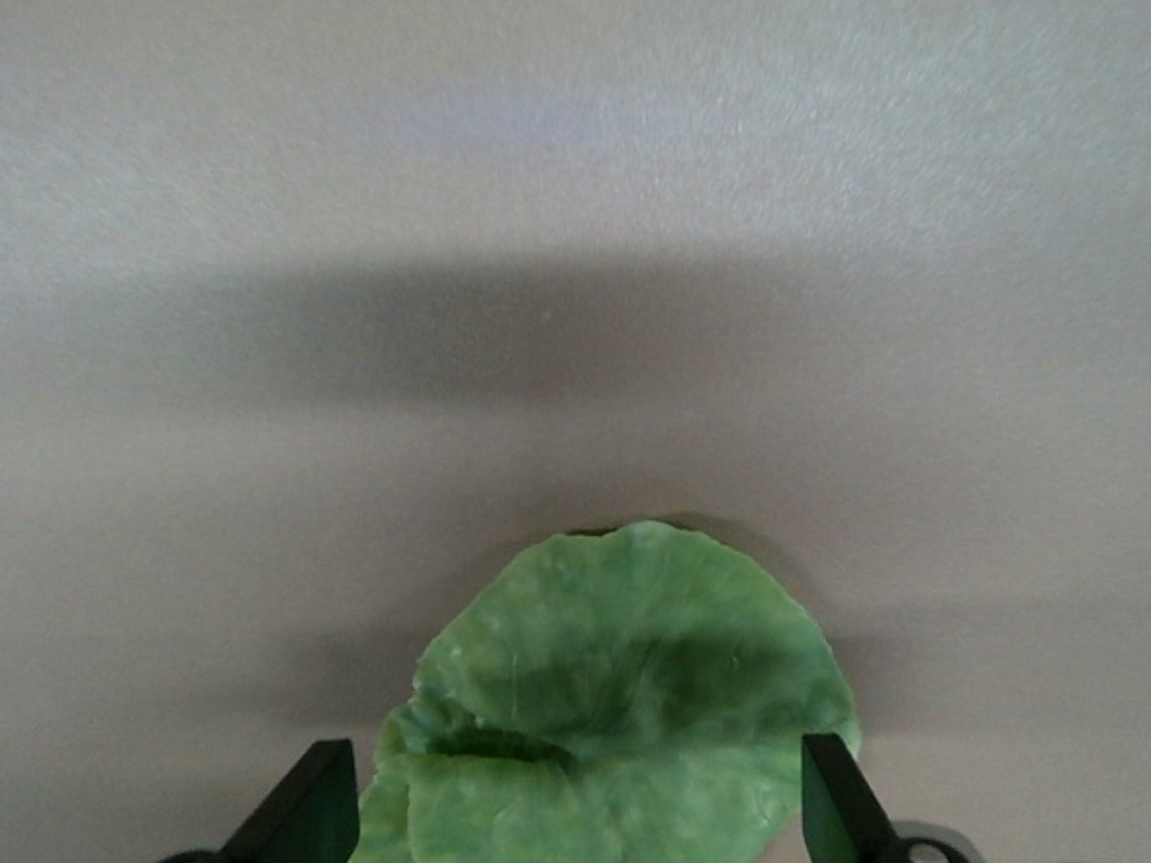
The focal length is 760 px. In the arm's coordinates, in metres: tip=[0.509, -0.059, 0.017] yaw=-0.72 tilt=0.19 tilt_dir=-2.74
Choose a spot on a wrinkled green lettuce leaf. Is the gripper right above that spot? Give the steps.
Wrinkled green lettuce leaf: at (613, 773)
Where the gripper would land: (592, 696)
Offset right in the image ~ 0.005 m
Offset up in the image ~ -0.022 m
Image right, in the arm's axes = (cos(yaw), sin(yaw)) = (cos(-0.72), sin(-0.72)) = (0.752, -0.659)
Image up, in the arm's axes = (-sin(yaw), cos(yaw)) = (0.659, 0.752)
Move = offset right * image right + offset up * image up = 0.005 * (0.752, -0.659) + (-0.022) * (0.659, 0.752) = (-0.011, -0.020) m
Goal = tip + move = (0.509, -0.059) + (-0.011, -0.020) = (0.498, -0.079) m
Length of the move = sqrt((-0.011)**2 + (-0.020)**2) = 0.023 m
Lined up (within 0.02 m)? 0.023 >= 0.02, so no
